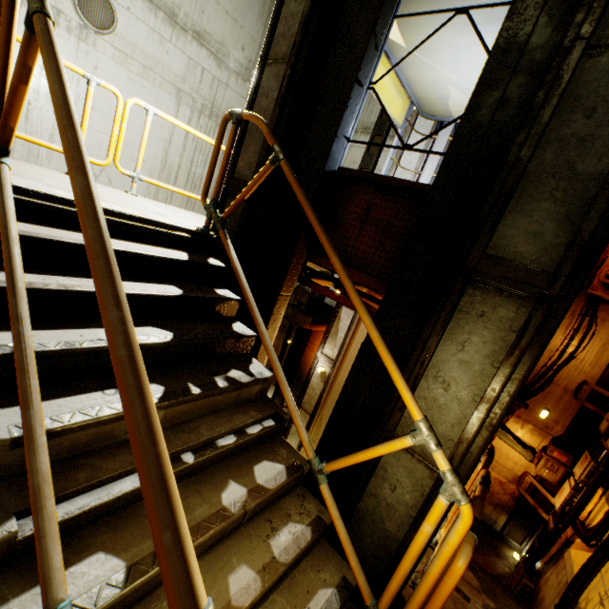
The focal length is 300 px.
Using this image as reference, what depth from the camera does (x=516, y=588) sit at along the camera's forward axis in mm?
5918

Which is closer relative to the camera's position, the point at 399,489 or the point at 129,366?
the point at 129,366

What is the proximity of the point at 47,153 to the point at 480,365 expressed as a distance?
9.33 metres

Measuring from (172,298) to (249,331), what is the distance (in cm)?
83

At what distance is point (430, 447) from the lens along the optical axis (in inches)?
77.5

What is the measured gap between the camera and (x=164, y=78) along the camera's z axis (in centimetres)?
793

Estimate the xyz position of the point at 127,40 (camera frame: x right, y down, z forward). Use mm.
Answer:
(-4132, -6148, 7090)

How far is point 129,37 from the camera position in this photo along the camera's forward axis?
7.11 m

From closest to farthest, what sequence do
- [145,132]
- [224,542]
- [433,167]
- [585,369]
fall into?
1. [224,542]
2. [145,132]
3. [433,167]
4. [585,369]

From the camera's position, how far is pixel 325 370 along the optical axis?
772 centimetres

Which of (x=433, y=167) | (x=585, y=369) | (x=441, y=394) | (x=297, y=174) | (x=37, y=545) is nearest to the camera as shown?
(x=37, y=545)

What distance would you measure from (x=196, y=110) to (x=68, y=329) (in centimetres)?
904

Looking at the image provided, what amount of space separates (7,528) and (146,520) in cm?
66

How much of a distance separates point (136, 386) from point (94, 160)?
4877mm

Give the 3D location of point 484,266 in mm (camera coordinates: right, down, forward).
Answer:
(1286, -268, 2172)

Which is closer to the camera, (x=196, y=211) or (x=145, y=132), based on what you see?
(x=145, y=132)

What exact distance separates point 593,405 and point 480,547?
13.2 feet

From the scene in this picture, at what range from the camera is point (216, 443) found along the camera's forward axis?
2.30 meters

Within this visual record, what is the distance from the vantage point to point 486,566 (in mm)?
6531

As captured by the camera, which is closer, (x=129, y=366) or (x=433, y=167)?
(x=129, y=366)

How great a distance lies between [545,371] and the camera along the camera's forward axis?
7102 mm

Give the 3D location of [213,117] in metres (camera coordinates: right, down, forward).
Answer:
(-2.76, -5.68, 9.25)

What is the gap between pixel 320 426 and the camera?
25.3 feet
